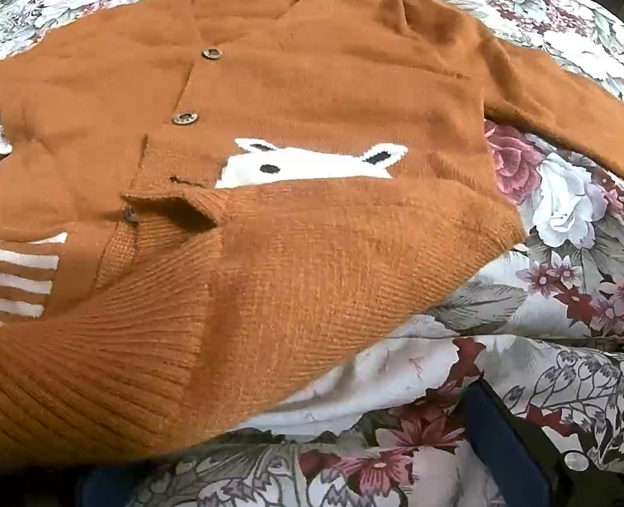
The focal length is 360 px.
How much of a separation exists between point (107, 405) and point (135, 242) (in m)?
0.08

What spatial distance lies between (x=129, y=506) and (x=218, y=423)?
0.143ft

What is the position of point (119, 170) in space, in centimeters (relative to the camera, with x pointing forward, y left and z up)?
(15.0, 8.9, 4.0)

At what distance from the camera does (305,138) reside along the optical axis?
15.6 centimetres

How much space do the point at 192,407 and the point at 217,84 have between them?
6.74 inches

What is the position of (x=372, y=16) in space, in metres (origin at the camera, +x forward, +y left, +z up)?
(0.231, -0.045, 0.181)

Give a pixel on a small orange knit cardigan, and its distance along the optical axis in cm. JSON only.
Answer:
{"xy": [314, 75], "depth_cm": 18.0}

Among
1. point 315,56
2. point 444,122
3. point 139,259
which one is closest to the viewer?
point 139,259

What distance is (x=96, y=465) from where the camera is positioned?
0.207 feet

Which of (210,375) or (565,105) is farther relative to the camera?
(565,105)

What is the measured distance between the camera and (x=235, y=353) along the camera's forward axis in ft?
0.26

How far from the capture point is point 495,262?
129 mm

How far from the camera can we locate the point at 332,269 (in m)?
0.09

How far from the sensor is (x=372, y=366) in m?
0.10

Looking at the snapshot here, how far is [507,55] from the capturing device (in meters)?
0.20

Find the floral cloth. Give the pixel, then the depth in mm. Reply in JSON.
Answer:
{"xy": [580, 330], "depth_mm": 109}

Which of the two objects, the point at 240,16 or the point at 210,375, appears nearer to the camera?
the point at 210,375

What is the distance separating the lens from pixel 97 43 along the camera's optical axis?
21.6 centimetres

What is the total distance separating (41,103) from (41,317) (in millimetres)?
147
